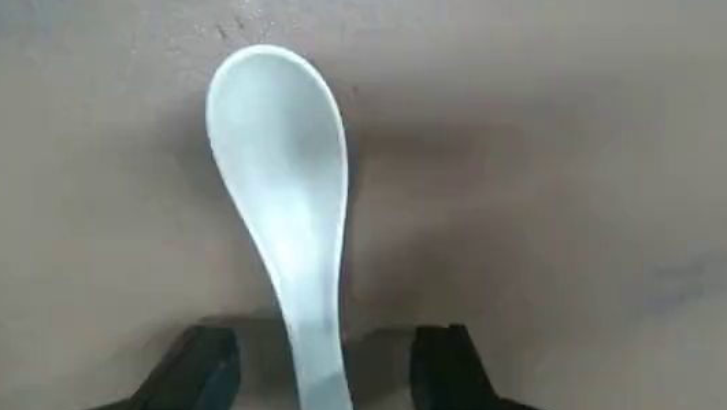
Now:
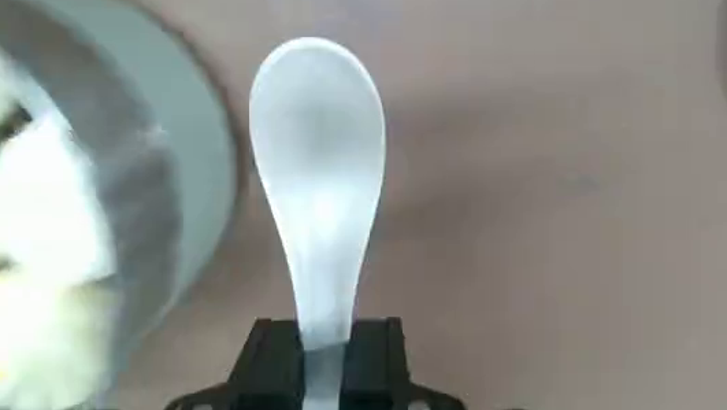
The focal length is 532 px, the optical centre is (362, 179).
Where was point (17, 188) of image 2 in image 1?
out of view
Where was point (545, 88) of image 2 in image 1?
[540, 62]
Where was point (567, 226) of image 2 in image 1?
[644, 388]
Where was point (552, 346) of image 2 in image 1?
out of view
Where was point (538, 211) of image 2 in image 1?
[569, 363]
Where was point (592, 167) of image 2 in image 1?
[686, 243]
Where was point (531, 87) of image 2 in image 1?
[503, 63]
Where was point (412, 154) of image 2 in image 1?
[232, 273]
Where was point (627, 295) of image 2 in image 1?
out of view
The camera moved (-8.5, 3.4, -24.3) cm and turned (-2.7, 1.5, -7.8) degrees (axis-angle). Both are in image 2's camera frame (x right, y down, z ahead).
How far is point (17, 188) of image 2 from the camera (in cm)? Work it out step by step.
In image 1: out of view, so can't triangulate
Estimated depth ≈ 22.5 cm
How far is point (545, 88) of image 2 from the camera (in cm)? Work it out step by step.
In image 1: (540, 62)
Lens distortion: small
Corrected for the turn = (540, 62) rotated by (2.7, -1.5, 7.8) degrees = (542, 61)
Disparity in y = 61 - 88 = -27 px
Pixels from centre = 61 - 179 = -118 px
Depth = (focal length · move down - pixels from centre · move ahead) / disparity = (532 · 3.4 - (-118) · (-24.3)) / (-27) = (1808.8 - 2867.4) / (-27) = -1058.6 / (-27) = 39.2 cm
